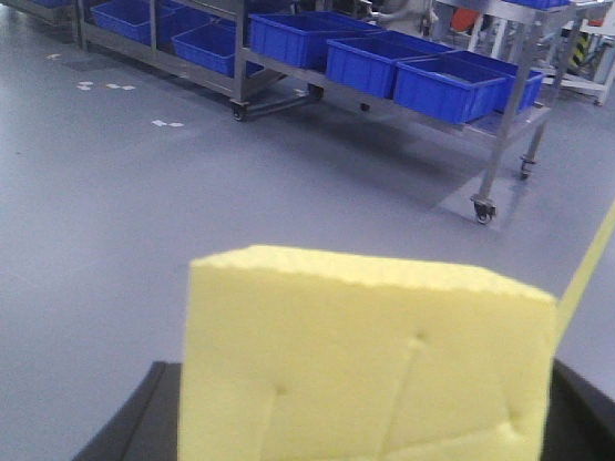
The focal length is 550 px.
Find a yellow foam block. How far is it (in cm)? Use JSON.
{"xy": [366, 377], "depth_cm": 8.1}
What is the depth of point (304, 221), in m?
2.164
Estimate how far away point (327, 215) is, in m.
2.221
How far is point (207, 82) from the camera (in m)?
3.019
